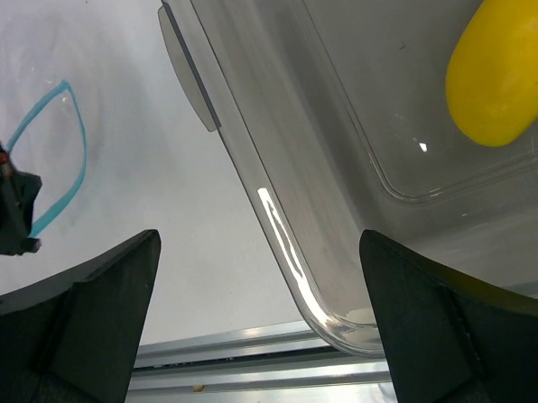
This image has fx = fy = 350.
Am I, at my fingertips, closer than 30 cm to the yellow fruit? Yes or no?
Yes.
